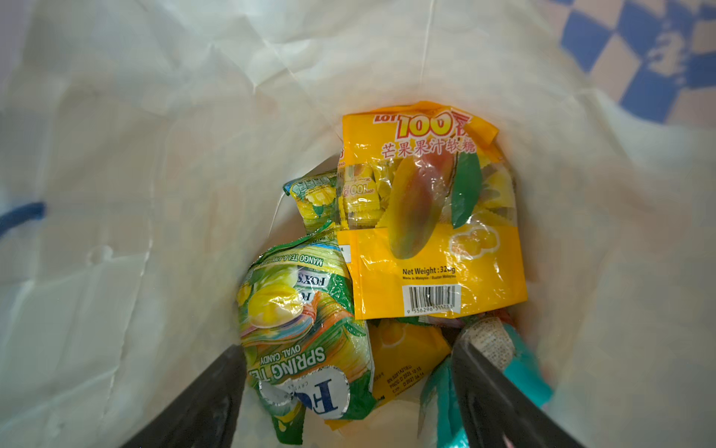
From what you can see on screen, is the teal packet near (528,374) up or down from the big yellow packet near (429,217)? down
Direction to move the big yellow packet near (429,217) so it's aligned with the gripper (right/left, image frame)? left
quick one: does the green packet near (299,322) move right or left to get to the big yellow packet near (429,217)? right
